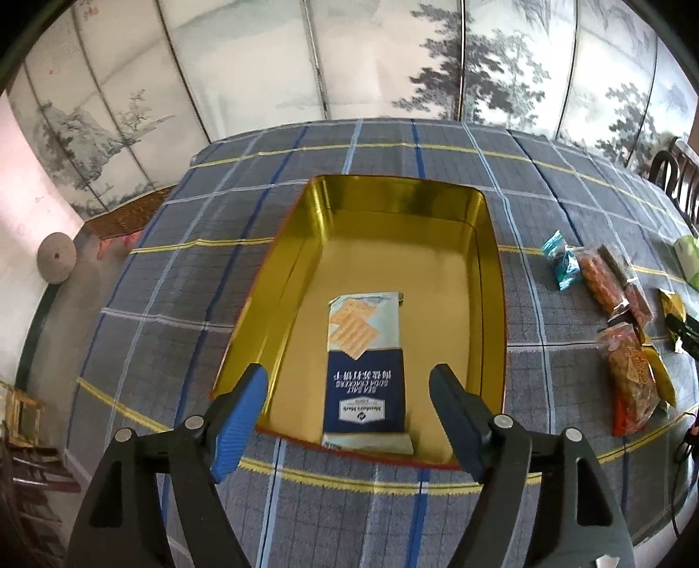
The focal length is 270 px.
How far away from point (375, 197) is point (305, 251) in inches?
3.62

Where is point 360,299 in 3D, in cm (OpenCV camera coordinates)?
(1.0, 0.2, 20.8)

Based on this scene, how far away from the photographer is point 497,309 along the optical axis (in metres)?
0.17

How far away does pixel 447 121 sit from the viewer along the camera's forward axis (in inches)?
16.77

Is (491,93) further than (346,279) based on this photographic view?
Yes

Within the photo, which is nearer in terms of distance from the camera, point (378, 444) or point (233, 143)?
point (378, 444)

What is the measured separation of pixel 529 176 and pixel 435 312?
0.30 meters

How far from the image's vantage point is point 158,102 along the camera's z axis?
2.204ft

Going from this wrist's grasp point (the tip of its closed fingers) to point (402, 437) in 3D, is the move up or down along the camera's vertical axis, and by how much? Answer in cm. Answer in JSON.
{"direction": "down", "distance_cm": 5.4}

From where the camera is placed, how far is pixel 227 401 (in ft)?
0.27

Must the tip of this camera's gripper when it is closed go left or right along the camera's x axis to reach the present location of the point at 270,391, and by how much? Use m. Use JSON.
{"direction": "left", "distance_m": 0.060}

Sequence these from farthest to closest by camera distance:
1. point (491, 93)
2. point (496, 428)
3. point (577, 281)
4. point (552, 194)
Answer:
point (491, 93), point (552, 194), point (577, 281), point (496, 428)

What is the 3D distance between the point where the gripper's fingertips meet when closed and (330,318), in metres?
0.08

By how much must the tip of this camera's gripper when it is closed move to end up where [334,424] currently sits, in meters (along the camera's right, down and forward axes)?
(-0.009, 0.047, 0.029)

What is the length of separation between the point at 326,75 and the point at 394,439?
1028mm

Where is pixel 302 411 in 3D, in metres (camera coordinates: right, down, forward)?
(-0.034, 0.085, 0.186)

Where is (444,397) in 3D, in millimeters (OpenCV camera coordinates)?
(35, 36, 88)

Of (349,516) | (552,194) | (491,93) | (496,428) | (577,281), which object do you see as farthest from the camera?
(491,93)

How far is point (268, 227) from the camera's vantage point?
0.30 m

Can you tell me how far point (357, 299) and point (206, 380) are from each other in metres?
0.15

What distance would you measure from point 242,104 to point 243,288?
93.4 cm

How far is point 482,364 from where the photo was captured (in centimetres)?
18.4

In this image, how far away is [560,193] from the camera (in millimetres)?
288

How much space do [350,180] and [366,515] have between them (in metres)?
0.29

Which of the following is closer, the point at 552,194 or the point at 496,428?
the point at 496,428

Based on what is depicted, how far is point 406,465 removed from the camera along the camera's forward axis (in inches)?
4.68

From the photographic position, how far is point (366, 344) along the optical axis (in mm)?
189
